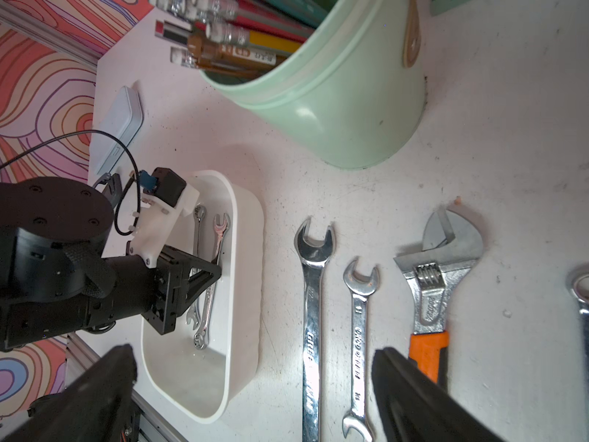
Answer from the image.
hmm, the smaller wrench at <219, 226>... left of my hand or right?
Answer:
left
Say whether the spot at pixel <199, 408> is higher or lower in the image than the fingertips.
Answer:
lower
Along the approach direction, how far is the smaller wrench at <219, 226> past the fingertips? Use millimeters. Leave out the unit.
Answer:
240
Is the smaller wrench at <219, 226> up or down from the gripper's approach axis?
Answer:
down
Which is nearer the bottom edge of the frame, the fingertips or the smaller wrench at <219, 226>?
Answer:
the fingertips
